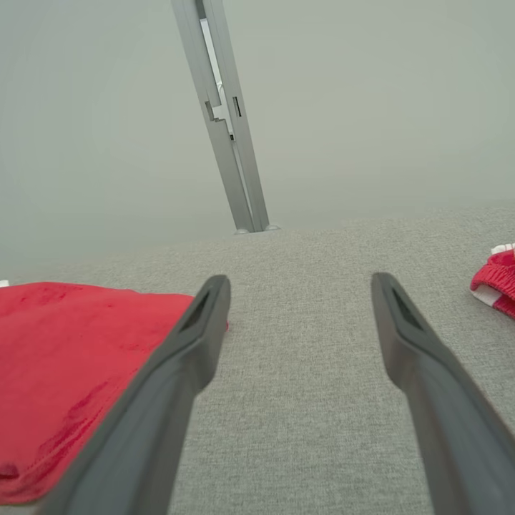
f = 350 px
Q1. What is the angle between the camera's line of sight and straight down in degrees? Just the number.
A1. 60

